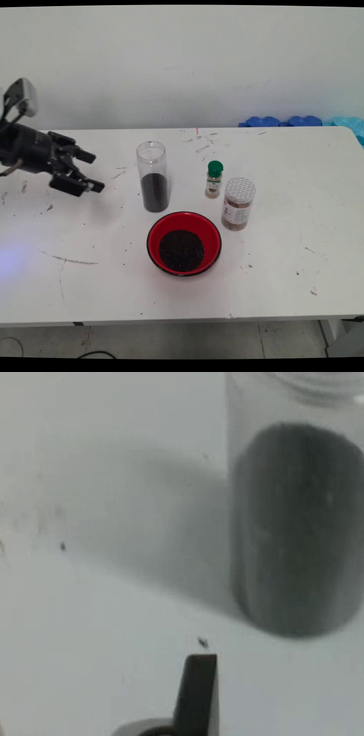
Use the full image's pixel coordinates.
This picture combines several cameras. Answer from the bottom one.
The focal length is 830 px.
I need the depth offset of the spot at pixel (86, 478) relative to the spot at pixel (249, 479), please. Measure in metres. Format: JSON Answer: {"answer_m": 0.135}
What is the distance between the camera and the spot at pixel (277, 498)? Measure in metres. Format: JSON Answer: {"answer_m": 0.279}
Is the jar at pixel (309, 523) further back in the scene than the spot at pixel (39, 563)? Format: JSON Answer: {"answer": false}
